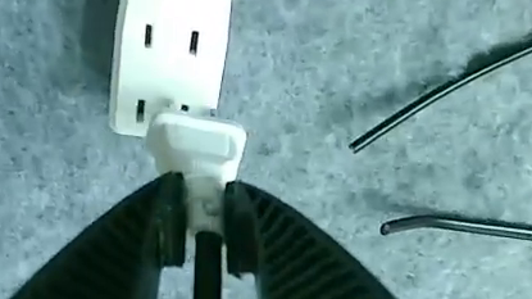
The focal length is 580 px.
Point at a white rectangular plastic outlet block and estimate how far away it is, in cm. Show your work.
Location: (174, 7)
Edge pixels: (114, 41), (225, 50)
Apparent size = sqrt((225 - 114)**2 + (50 - 41)**2) = 111 px
Physical size ~ 2.9 cm
Distance from the camera = focal length * physical size / apparent size = 580 * 2.9 / 111 = 15.2 cm
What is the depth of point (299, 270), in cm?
9.9
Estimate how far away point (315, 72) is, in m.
0.175
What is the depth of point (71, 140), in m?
0.182
